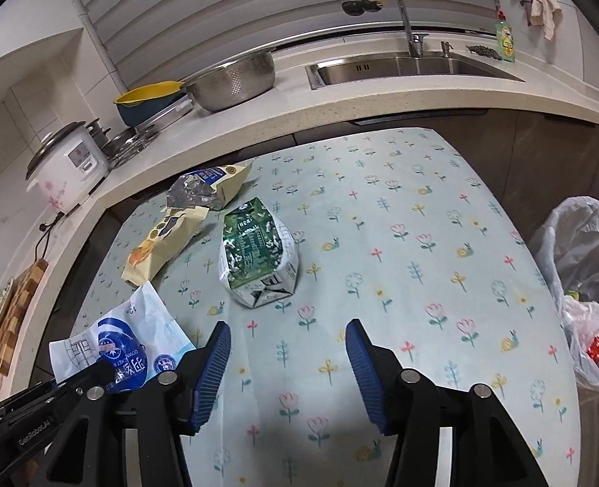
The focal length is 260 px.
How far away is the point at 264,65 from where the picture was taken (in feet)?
1.736

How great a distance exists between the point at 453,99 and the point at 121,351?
58.1 centimetres

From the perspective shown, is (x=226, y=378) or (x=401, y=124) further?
(x=401, y=124)

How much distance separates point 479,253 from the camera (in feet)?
0.668

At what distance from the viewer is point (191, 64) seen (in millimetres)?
783

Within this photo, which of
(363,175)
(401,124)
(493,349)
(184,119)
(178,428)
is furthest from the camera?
(184,119)

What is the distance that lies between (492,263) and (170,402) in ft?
0.851

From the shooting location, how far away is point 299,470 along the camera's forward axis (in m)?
0.130

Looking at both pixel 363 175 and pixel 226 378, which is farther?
pixel 363 175

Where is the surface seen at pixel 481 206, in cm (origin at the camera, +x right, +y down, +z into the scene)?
(20.6, -4.5, 23.8)

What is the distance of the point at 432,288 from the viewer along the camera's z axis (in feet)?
0.651

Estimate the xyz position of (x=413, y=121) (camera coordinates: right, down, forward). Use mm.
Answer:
(210, -226, 405)

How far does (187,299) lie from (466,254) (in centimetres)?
30.1

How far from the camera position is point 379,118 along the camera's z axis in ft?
1.335

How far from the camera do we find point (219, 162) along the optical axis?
0.475 meters

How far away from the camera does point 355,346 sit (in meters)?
0.100

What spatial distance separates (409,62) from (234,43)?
63.2cm

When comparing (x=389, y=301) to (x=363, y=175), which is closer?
(x=389, y=301)

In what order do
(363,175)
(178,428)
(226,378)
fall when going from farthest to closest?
(363,175) → (226,378) → (178,428)

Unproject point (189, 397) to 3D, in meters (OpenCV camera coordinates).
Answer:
(-0.034, 0.047, 0.064)

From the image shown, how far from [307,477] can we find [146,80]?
1.269 meters

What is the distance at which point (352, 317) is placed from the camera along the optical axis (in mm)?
205

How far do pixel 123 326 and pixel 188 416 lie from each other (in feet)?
0.460
